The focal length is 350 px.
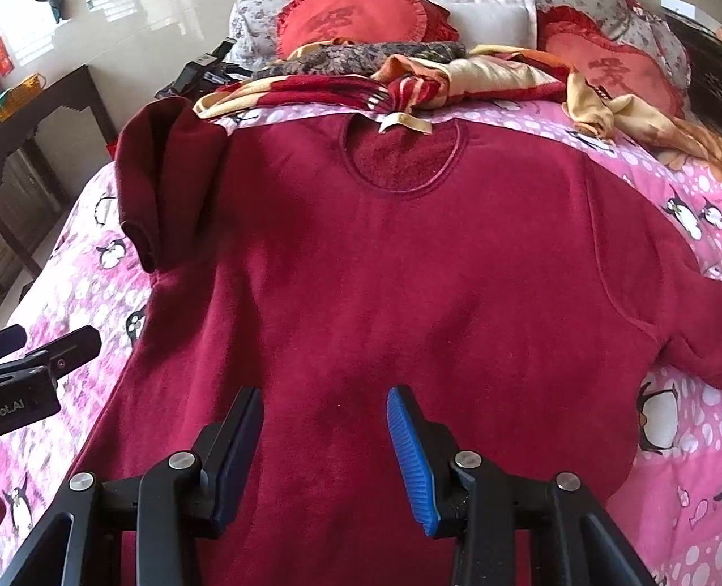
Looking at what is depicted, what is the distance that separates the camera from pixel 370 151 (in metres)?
0.271

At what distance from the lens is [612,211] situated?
196mm

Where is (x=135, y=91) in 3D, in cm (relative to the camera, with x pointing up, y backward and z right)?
(94.5, -114.7, -99.9)

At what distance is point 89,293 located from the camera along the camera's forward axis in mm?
264

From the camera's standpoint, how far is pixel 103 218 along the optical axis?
1.160 feet

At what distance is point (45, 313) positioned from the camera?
0.250 m

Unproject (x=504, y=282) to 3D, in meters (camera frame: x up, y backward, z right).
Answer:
(0.007, -0.208, 0.091)

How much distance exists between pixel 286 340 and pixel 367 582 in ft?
0.509

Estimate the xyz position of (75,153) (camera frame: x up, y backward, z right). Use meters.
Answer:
(0.850, -1.399, -1.633)

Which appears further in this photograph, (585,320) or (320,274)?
(320,274)

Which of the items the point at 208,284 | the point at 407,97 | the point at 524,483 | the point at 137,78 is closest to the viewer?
the point at 524,483

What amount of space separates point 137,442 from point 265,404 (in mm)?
98

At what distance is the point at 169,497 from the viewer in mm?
56

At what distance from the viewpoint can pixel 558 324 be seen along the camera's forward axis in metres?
0.188

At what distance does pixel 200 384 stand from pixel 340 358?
0.306 feet

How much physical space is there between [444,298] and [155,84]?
160.3 centimetres

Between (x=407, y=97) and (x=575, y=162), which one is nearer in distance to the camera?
(x=575, y=162)

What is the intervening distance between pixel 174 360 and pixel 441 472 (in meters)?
0.211

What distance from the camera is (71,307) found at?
0.839ft

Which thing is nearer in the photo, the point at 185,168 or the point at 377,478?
the point at 377,478

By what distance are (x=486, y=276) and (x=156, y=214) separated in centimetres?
24.9

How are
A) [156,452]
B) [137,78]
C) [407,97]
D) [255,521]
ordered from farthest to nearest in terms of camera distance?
[137,78], [407,97], [156,452], [255,521]

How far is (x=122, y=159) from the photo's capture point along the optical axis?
0.224 m
